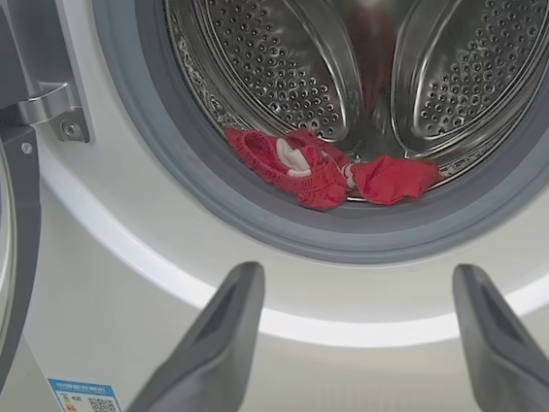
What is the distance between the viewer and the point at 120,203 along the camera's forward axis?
398 millimetres

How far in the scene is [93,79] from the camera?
13.91 inches

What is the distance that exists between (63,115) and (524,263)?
35.5 centimetres

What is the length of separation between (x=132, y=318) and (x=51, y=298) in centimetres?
7.1

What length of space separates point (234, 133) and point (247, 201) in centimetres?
7.4

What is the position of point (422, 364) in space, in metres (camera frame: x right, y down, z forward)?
(0.128, 0.140, 0.391)

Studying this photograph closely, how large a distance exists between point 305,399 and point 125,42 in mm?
334

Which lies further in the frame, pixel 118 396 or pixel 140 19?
pixel 118 396

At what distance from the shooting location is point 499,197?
0.317 m

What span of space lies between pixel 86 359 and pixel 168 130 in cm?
25.1

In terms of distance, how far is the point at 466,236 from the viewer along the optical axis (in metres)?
0.340

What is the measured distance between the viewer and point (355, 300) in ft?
1.286

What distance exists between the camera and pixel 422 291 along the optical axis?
0.372m

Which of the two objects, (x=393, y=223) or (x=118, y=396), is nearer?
(x=393, y=223)

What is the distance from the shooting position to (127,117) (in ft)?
1.191

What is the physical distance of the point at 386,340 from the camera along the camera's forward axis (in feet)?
1.270

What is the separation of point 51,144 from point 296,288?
0.214 m

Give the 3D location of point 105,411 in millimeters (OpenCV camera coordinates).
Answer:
(-172, 215, 519)

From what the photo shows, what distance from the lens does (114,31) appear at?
1.087 ft

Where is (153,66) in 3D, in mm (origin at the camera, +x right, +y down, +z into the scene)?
(-79, -94, 346)
